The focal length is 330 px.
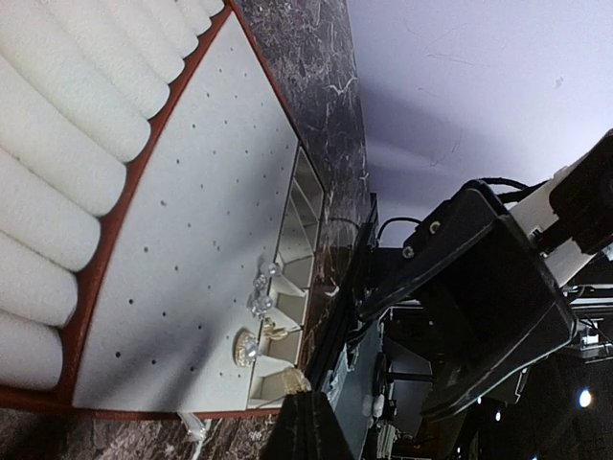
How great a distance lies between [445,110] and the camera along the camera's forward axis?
0.54 m

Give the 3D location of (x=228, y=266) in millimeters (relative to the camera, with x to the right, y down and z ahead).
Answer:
(-26, 13, 122)

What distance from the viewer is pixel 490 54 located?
18.38 inches

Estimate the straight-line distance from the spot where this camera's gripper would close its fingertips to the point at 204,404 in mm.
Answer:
38

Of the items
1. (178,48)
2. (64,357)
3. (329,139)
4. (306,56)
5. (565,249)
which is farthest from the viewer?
(329,139)

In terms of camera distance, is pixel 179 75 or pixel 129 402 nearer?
pixel 129 402

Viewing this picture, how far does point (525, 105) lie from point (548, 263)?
52.0 centimetres

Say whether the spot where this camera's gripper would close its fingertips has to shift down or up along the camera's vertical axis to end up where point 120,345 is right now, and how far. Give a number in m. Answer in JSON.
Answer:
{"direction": "up", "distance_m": 0.025}

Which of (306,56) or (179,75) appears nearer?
(179,75)

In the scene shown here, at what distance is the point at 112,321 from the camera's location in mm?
70

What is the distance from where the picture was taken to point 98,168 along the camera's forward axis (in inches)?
2.69

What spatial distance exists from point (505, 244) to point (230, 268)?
0.408 feet

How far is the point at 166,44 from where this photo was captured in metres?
0.09

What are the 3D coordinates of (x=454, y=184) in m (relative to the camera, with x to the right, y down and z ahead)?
(0.309, -0.093, 0.597)

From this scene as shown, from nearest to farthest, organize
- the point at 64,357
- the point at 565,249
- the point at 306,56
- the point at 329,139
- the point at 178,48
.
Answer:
the point at 64,357 → the point at 178,48 → the point at 565,249 → the point at 306,56 → the point at 329,139

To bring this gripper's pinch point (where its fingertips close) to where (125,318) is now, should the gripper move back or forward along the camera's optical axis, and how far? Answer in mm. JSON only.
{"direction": "back", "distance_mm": 18}

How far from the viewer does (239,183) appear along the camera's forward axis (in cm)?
12.9

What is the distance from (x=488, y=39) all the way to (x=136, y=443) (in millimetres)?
692

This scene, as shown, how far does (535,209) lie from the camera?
5.42 inches

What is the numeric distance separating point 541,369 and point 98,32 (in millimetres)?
5470

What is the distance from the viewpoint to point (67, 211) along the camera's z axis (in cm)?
6.1

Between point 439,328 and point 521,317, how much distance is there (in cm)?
4.9

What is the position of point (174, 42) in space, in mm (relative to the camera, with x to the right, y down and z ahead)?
(-41, -62, 91)

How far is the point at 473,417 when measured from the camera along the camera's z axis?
4547 mm

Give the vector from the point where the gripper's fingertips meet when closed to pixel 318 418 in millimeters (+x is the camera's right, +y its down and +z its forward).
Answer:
(3, -6, -18)

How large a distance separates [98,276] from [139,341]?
22 mm

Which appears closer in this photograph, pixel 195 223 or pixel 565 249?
pixel 195 223
